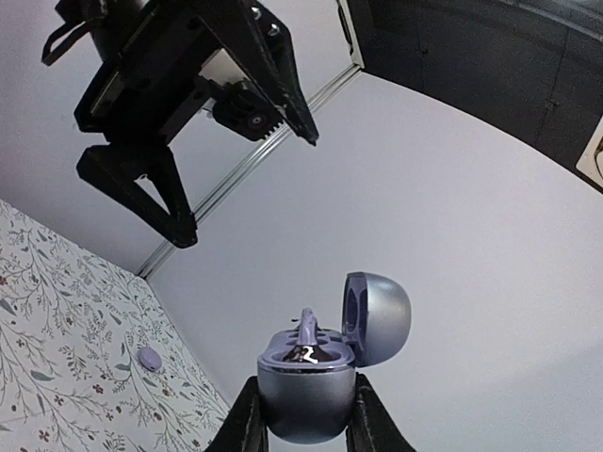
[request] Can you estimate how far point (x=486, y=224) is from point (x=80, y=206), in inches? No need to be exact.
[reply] 36 inches
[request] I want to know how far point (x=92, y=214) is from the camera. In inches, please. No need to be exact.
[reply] 26 inches
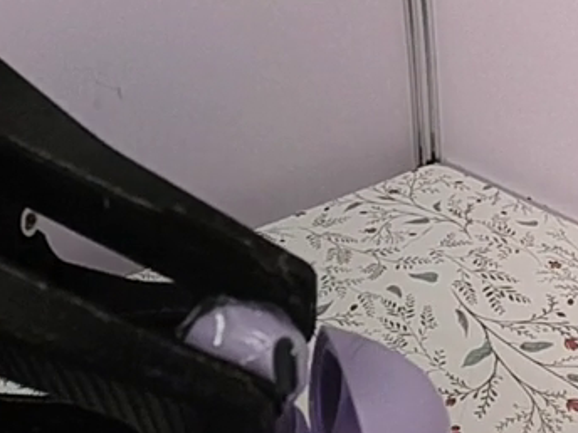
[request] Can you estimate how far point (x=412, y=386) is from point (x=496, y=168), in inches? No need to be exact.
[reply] 30 inches
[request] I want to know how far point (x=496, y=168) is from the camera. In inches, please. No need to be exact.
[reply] 30 inches
